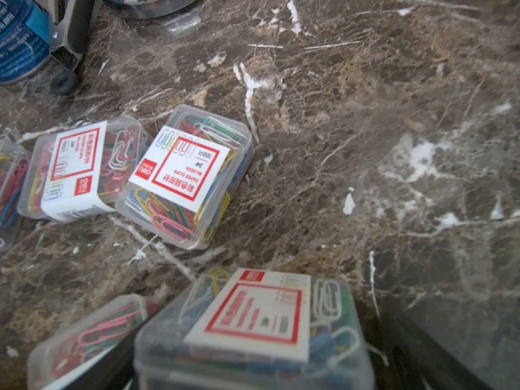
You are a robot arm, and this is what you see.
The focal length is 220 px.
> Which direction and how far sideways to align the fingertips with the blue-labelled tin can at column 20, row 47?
23.2 centimetres to the left
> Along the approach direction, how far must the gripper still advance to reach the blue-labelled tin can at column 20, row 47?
16.3 centimetres
